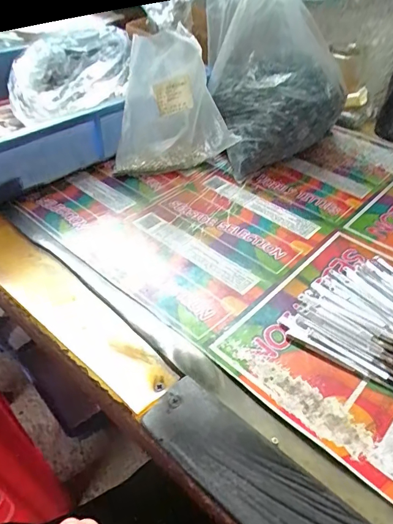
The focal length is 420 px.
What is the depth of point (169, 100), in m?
0.46
